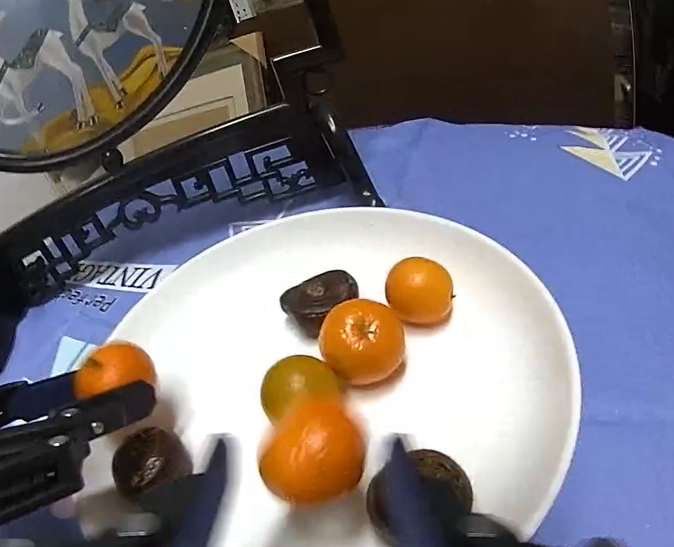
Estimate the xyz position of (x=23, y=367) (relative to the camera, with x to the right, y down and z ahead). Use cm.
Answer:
(-27.5, 7.3, 29.7)

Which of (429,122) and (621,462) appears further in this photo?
(429,122)

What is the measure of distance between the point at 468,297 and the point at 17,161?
0.363 metres

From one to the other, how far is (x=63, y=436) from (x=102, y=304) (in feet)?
0.817

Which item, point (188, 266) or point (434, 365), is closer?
point (434, 365)

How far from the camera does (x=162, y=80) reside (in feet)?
0.932

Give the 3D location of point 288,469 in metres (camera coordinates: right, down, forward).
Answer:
(-0.014, 0.058, 0.117)

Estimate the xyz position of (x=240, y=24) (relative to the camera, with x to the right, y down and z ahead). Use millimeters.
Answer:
(-231, -649, 952)

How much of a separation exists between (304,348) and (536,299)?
127 millimetres

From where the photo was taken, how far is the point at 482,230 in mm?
294

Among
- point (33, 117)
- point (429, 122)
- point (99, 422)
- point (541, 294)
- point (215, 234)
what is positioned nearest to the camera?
point (99, 422)

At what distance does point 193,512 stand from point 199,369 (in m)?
0.175

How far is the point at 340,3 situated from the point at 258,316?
2.963 feet

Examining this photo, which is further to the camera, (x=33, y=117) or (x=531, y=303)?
(x=33, y=117)

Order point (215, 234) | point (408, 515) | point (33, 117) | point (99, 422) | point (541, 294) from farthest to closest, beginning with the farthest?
point (215, 234)
point (33, 117)
point (541, 294)
point (99, 422)
point (408, 515)

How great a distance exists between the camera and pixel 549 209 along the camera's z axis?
29.6 centimetres

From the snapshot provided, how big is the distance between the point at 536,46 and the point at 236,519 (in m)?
0.978

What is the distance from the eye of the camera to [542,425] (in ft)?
0.499

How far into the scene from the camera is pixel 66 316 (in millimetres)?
336

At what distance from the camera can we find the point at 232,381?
0.755 ft

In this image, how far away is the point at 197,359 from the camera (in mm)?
248

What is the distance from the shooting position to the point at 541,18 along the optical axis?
0.718 meters

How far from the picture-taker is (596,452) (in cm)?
15.6
